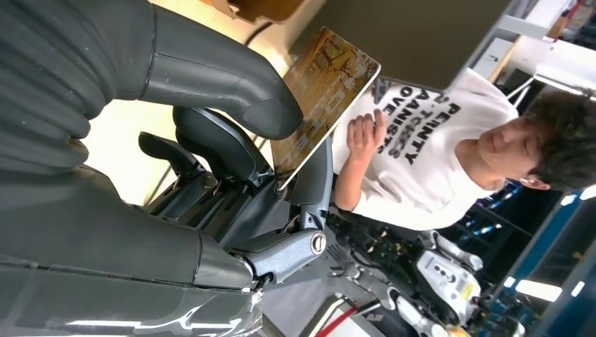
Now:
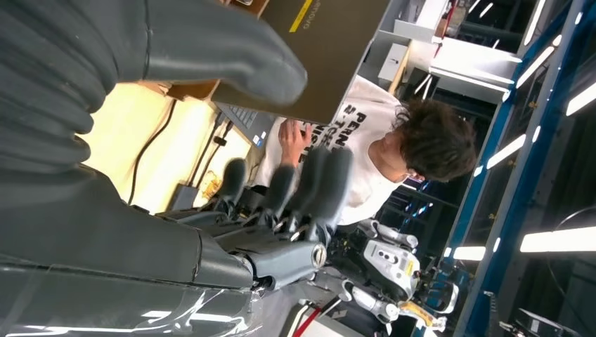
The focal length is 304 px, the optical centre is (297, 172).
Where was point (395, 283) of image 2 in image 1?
[447, 304]
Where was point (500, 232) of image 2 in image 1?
[587, 275]
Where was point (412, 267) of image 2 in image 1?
[470, 292]
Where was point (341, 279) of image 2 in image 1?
[387, 285]
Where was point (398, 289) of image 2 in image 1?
[449, 311]
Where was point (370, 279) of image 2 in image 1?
[419, 293]
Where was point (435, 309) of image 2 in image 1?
out of view
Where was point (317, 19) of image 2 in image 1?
out of view
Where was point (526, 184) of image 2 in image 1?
out of view
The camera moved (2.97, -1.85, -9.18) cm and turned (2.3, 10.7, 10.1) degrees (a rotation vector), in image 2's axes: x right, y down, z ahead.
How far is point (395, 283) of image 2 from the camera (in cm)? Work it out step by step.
In image 1: (447, 304)
Lens distortion: small
Corrected for the turn = (447, 304) rotated by (-2.3, -10.7, -10.1) degrees = (404, 286)
Disparity in x = 404 - 395 = 9 px, too small to triangulate
Estimated depth ≈ 188.7 cm
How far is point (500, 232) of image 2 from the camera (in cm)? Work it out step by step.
In image 1: (587, 275)
Lens distortion: small
Corrected for the turn = (587, 275) rotated by (-2.3, -10.7, -10.1) degrees = (508, 232)
Disparity in x = 508 - 500 = 8 px, too small to triangulate
Estimated depth ≈ 366.7 cm
